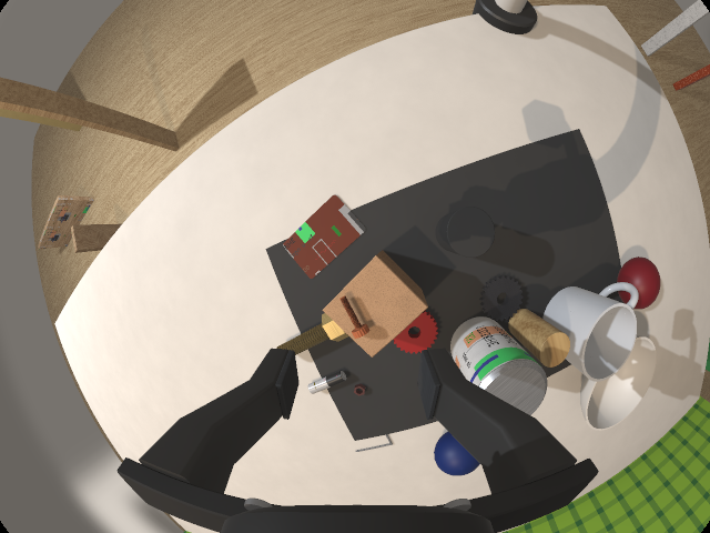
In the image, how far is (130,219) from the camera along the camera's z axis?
1.177 ft

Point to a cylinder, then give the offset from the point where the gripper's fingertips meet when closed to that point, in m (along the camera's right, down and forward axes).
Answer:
[539, 338], offset (0.168, 0.025, 0.101)

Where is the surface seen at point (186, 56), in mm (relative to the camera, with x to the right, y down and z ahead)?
(-1155, -1445, 1213)

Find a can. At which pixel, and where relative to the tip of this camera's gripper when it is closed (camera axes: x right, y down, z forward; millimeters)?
[498,363], offset (106, 32, 73)

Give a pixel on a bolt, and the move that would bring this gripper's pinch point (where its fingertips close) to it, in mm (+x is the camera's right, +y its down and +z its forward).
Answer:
(358, 328), offset (2, 10, 116)

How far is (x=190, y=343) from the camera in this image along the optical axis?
359 millimetres

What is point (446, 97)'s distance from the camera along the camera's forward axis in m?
0.261

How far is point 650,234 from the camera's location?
0.224 meters

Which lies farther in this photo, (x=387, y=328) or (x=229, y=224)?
(x=229, y=224)

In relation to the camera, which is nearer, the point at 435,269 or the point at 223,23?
the point at 435,269

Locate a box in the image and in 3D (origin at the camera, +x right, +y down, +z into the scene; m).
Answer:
(378,303), at (0.020, 0.031, 0.223)

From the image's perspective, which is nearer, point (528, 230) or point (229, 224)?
point (528, 230)

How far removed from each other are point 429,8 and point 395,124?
57.26 inches

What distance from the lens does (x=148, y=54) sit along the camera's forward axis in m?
1.270

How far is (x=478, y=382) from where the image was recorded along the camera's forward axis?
17.8cm

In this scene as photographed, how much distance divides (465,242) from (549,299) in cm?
16.5

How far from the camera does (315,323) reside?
0.316 meters

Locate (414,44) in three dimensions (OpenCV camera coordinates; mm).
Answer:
(75, -278, 256)

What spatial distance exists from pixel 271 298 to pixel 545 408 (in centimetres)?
40.7

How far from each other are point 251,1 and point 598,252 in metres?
2.184

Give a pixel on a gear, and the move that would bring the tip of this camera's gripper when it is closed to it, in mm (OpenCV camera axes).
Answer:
(421,337), offset (71, 37, 183)

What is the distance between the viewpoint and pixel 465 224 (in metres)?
0.206

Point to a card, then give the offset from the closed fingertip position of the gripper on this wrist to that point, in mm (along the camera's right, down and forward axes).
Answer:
(323, 237), offset (-37, -73, 199)
